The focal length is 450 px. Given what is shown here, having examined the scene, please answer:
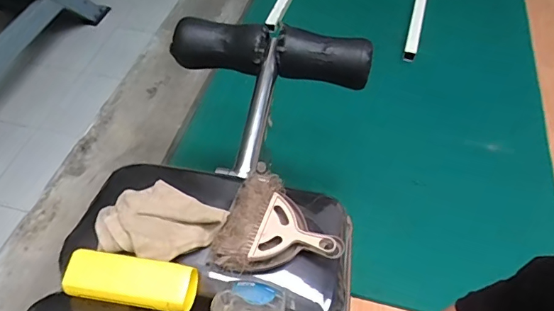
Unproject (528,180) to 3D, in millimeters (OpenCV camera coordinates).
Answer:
(1004, 99, 1793)

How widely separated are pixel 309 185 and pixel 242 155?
76.2cm

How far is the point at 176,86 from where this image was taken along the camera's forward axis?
1.788 m

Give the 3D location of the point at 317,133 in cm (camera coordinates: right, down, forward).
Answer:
(14.4, -7.8, 160.1)

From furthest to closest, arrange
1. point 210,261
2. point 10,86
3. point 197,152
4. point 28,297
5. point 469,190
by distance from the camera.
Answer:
point 10,86 > point 469,190 > point 197,152 > point 28,297 > point 210,261

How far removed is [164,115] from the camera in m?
1.704

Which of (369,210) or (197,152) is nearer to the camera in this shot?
(197,152)

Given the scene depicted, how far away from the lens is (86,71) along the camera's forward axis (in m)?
2.234

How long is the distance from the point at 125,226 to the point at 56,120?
64.28 inches

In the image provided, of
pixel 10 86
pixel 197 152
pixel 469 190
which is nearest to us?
pixel 197 152

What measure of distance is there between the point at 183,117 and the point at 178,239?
1087 millimetres

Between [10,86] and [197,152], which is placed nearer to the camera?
[197,152]

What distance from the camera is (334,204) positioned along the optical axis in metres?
0.839

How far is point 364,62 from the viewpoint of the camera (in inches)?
40.97

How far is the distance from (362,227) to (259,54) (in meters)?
0.970

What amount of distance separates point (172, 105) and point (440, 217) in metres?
1.151

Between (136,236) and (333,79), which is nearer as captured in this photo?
(136,236)

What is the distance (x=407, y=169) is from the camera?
71.10 inches

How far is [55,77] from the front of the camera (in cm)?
220.4

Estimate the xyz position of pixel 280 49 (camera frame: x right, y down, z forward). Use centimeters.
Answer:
(0.8, -25.3, 107.4)

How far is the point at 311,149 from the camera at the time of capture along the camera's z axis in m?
1.634

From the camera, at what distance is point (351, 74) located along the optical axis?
1.056 metres

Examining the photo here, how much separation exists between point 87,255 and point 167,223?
0.122m
